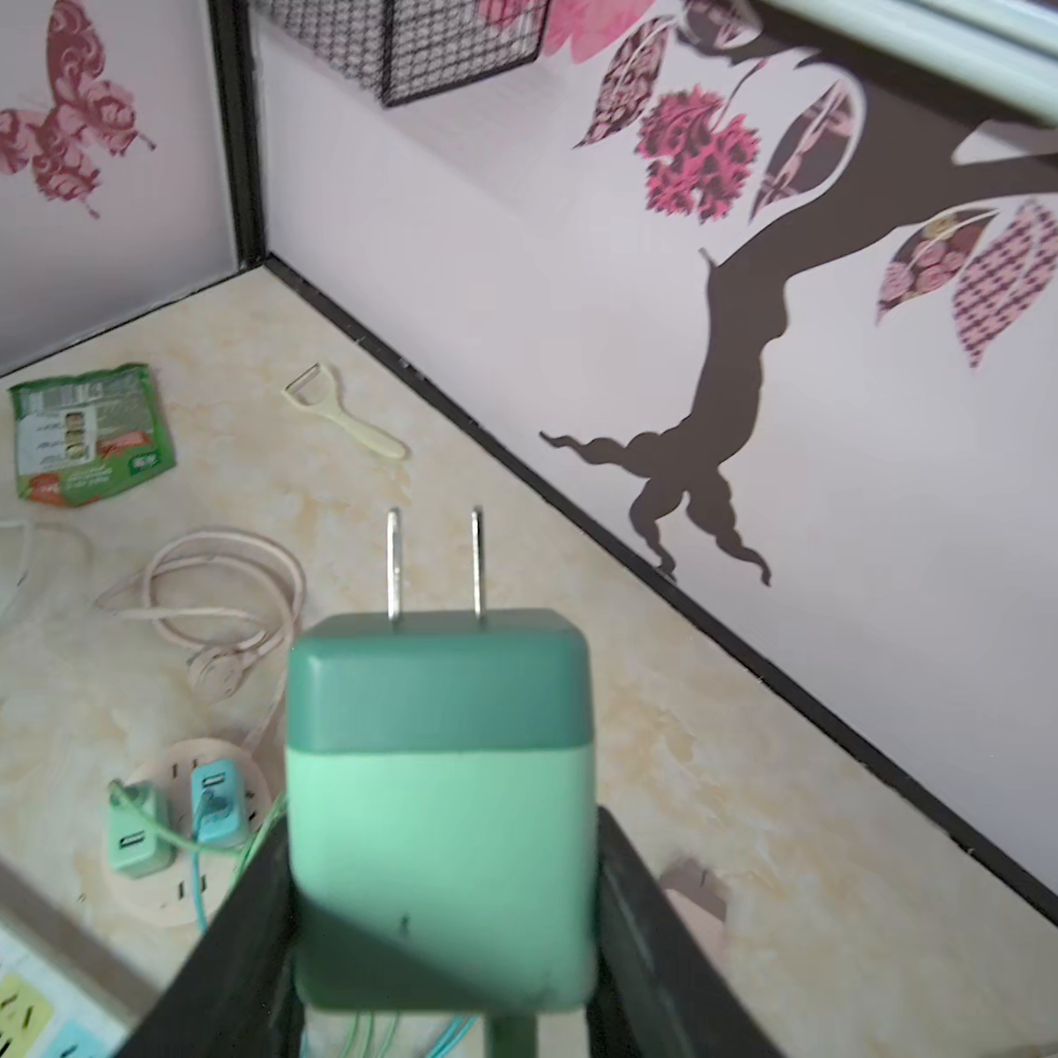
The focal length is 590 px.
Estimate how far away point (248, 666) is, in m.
0.46
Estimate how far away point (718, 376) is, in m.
0.48
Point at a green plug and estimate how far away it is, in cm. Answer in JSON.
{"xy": [438, 825], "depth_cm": 7.5}
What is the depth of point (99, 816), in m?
0.40
